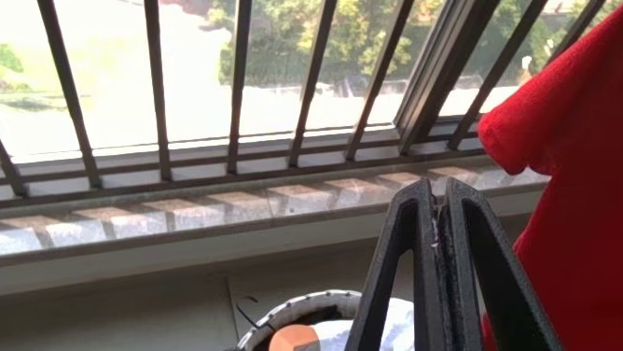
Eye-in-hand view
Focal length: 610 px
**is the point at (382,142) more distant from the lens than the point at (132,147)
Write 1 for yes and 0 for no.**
1

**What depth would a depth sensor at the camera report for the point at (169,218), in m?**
approximately 1.19 m

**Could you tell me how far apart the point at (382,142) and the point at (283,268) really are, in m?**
approximately 0.40 m

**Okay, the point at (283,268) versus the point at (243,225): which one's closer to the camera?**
the point at (243,225)

